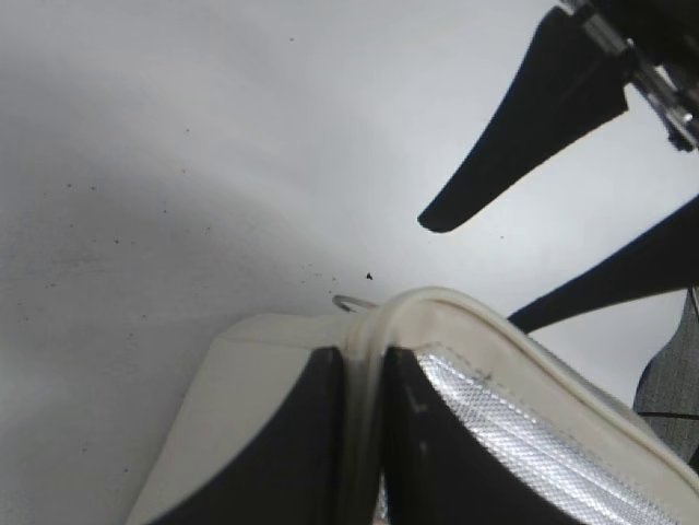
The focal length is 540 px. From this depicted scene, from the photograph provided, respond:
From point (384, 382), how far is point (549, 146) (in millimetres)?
91

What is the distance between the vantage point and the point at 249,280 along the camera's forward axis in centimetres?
24.9

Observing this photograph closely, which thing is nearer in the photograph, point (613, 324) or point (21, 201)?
point (21, 201)

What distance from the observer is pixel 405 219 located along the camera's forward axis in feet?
0.941

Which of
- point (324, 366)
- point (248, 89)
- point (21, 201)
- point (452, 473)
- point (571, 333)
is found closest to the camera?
point (452, 473)

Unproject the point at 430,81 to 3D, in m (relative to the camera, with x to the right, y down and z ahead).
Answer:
(0.046, -0.092, 0.305)

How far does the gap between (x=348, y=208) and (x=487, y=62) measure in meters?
0.132

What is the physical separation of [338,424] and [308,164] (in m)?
0.187

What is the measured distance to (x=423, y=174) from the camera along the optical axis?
0.295 metres

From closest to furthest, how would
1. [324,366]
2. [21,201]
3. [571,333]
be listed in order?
[324,366], [21,201], [571,333]

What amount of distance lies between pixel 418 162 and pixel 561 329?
0.437ft

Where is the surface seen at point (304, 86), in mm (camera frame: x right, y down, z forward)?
(-23, -80, 273)

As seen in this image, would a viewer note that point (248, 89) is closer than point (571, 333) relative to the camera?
Yes

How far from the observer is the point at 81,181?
0.227 m

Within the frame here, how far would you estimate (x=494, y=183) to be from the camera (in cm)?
16.6

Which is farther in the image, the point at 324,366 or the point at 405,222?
the point at 405,222

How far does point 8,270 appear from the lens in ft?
0.697

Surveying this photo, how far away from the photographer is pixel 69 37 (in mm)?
233

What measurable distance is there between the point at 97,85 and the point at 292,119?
0.087 m

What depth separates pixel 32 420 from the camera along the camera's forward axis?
20.9cm

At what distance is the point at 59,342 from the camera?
216mm

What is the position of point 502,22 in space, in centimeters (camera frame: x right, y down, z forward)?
(9.4, -13.6, 33.3)
